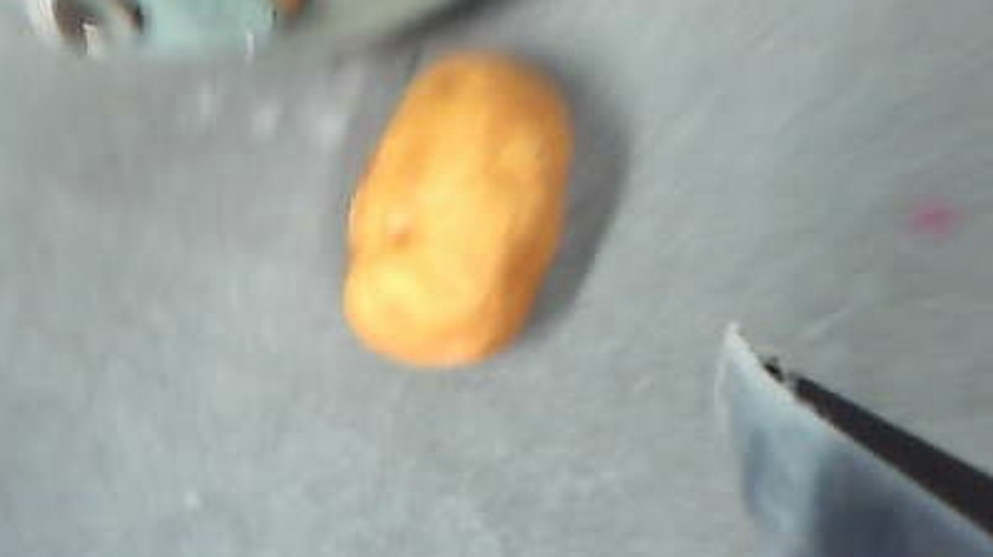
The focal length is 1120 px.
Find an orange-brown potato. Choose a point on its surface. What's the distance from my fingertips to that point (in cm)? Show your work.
Where the fingertips would meet: pixel (364, 419), depth ≈ 12.3 cm
Orange-brown potato: pixel (454, 222), depth ≈ 29.6 cm
Forward = object depth − fingertip depth = 29.6 − 12.3 = 17.3 cm
Right of the fingertips ≈ 2.5 cm
Down from the fingertips ≈ -1.0 cm
Straight-line distance = √(forward² + right² + down²) = √(17.3² + 2.5² + (-1.0)²) = 17.5 cm
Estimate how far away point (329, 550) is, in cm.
32.9
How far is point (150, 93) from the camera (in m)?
0.402
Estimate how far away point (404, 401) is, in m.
0.337
